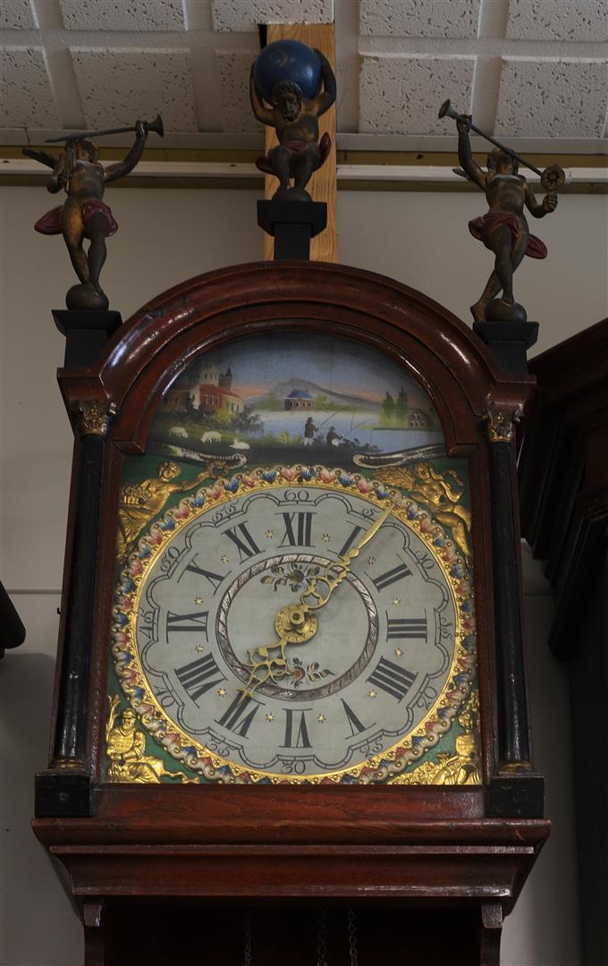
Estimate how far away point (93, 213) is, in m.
2.365
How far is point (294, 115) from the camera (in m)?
2.410
